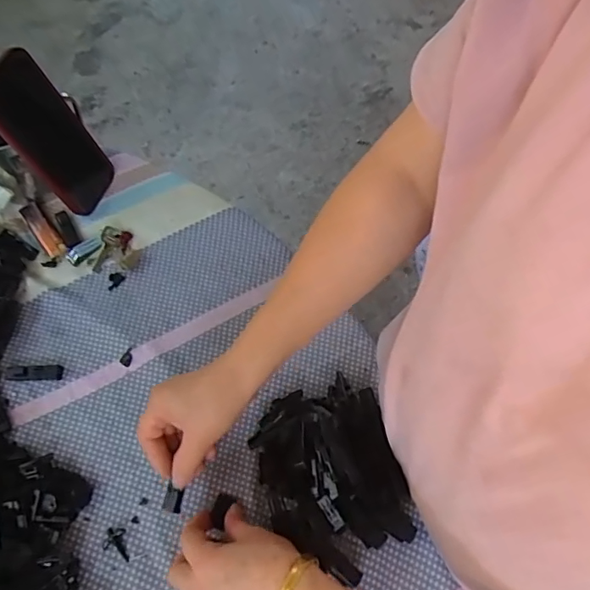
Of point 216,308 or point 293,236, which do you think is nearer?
point 216,308

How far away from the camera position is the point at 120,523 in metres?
0.43

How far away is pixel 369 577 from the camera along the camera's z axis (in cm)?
41.4

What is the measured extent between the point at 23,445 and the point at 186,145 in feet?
4.87

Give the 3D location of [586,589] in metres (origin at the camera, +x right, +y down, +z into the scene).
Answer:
(0.119, 0.121, 0.209)

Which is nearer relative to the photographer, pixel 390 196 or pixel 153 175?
pixel 390 196

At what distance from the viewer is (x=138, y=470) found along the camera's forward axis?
45.4 centimetres

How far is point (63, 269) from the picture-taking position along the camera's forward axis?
1.819 feet

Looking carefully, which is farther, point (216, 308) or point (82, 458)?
point (216, 308)

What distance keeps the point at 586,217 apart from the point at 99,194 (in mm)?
535

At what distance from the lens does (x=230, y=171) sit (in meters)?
1.71

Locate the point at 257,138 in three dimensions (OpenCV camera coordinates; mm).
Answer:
(-128, -530, 1777)

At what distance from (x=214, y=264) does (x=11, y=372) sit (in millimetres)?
223

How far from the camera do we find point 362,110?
1.84 metres

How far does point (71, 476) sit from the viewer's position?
44.6 centimetres

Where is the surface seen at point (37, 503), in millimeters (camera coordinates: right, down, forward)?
(-212, 171, 422)

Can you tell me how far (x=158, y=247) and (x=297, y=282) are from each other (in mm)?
237

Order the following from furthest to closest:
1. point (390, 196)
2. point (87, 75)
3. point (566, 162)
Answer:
point (87, 75)
point (390, 196)
point (566, 162)

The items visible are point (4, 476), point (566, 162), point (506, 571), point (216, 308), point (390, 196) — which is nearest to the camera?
point (566, 162)

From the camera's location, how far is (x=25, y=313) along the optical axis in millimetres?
529

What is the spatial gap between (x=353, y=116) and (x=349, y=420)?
1572 millimetres

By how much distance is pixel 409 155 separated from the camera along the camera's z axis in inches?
14.59

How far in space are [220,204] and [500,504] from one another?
44.4cm
